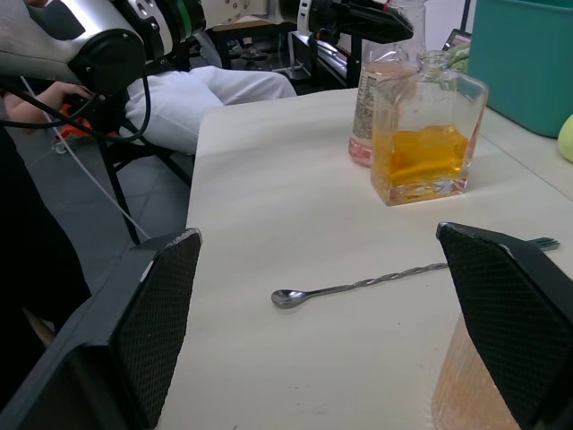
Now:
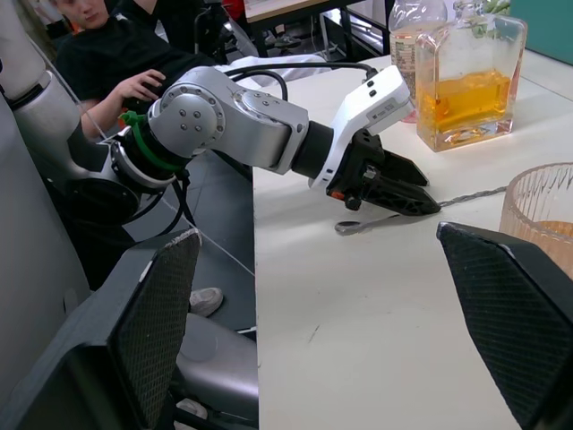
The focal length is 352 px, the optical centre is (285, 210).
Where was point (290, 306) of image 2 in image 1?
[204, 394]
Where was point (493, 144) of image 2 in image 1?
[447, 204]
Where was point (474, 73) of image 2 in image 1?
[434, 129]
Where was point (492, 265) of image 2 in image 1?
on the gripper
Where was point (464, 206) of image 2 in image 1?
[414, 279]
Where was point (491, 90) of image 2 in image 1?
[448, 148]
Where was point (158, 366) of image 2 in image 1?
on the gripper
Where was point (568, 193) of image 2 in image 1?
hidden
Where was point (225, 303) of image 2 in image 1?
hidden
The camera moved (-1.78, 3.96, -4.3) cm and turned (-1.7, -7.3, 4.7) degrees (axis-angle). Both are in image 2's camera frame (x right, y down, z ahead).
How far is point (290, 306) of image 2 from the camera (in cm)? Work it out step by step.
Same point in image 1: (204, 394)
Lens distortion: small
Without the rotation = (204, 394) rotated by (1.7, 7.3, -4.7) degrees = (265, 382)
Disparity in y = 382 - 306 = 76 px
Pixels from centre = 382 - 210 = 172 px
Depth = (focal length * move down - pixels from centre * move ahead) / disparity = (352 * 3.96 - 172 * (-4.3)) / 76 = (1393.92 - (-739.6)) / 76 = 2133.52 / 76 = 28.1 cm
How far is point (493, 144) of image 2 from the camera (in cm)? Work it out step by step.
Same point in image 1: (447, 204)
Lens distortion: small
Without the rotation = (447, 204) rotated by (1.7, 7.3, -4.7) degrees = (504, 177)
Disparity in y = 177 - 144 = 33 px
Pixels from centre = 177 - 210 = -33 px
Depth = (focal length * move down - pixels from centre * move ahead) / disparity = (352 * 3.96 - (-33) * (-4.3)) / 33 = (1393.92 - 141.9) / 33 = 1252.02 / 33 = 37.9 cm
